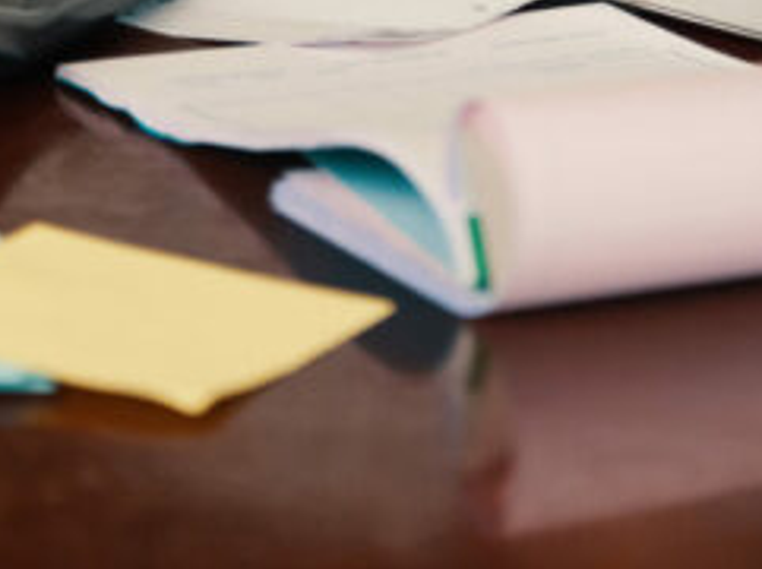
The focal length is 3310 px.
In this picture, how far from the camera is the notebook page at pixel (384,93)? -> 67.4 centimetres.
